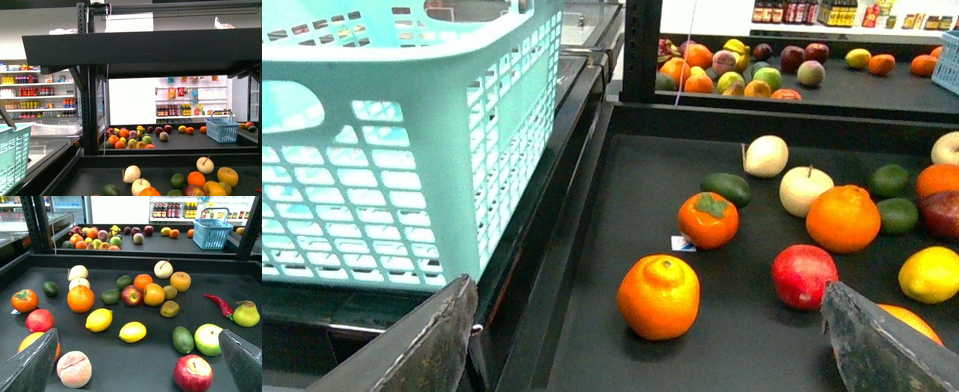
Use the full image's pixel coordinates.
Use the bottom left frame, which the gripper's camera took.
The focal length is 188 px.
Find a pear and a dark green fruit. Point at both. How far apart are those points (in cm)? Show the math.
Pear: pixel (246, 314), depth ≈ 63.3 cm
Dark green fruit: pixel (182, 340), depth ≈ 55.8 cm
Gap in the image plane ≈ 25.2 cm
Depth gap = 63.3 - 55.8 = 7.5 cm
Total distance = √(gap in the image plane² + depth gap²) = √(25.2² + 7.5²) = 26.3 cm
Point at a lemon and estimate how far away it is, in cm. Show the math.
Position in the image: (132, 331)
Edge pixels: (119, 332), (146, 332)
Apparent span = 146 - 119 = 27 px
Actual span ≈ 8.9 cm
Depth = focal length × actual span / apparent span = 188 × 8.9 / 27 = 62.0 cm
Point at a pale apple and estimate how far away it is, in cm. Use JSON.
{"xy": [163, 269], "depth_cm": 95.2}
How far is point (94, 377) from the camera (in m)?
0.500
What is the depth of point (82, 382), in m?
0.442
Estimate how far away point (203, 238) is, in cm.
135.2
